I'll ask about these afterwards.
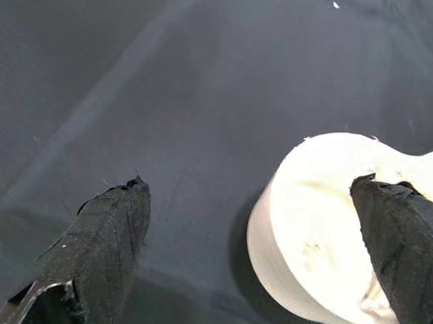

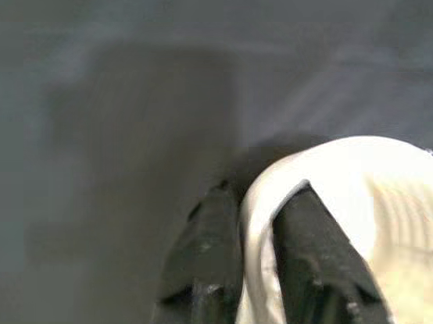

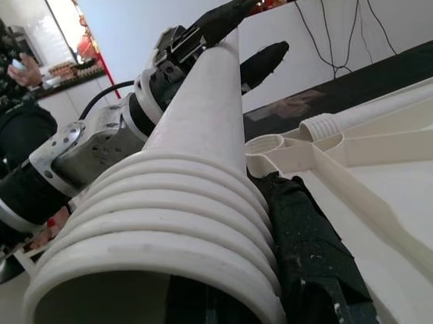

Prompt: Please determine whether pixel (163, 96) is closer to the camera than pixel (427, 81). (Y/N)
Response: Y

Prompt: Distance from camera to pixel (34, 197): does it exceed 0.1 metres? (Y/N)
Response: Y

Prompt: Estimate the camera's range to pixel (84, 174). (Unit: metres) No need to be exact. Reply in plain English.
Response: Roughly 0.28 metres from the viewpoint.

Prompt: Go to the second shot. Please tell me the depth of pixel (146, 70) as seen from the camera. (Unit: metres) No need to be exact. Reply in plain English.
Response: Looks like 0.10 metres.

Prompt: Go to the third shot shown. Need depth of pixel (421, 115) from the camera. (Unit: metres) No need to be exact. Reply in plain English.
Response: That's 0.32 metres.

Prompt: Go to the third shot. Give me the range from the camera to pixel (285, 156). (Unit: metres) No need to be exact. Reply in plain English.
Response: Pixel (285, 156) sits about 0.32 metres away.

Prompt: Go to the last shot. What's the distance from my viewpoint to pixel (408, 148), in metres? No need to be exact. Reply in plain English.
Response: About 0.27 metres.

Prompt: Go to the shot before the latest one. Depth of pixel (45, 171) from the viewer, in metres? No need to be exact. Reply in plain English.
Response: Estimated at 0.10 metres.

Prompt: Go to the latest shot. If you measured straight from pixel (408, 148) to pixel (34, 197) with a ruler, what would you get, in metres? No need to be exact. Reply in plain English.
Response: I'd say 0.33 metres.

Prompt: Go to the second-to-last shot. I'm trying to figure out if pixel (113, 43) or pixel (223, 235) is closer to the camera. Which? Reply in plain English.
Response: Pixel (223, 235).

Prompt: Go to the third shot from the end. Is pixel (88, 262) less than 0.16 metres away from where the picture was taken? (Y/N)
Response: Y

